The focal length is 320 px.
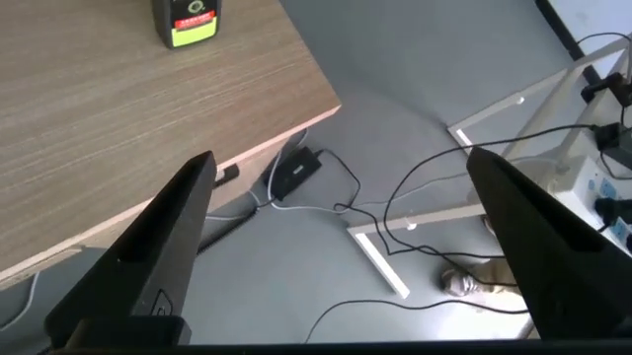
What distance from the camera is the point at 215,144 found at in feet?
1.037

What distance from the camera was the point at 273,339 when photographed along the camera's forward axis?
96.1 cm

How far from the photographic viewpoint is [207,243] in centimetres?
96.0

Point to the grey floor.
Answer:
[415, 117]

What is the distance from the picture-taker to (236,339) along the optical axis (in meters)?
0.932

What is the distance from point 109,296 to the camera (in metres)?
0.066
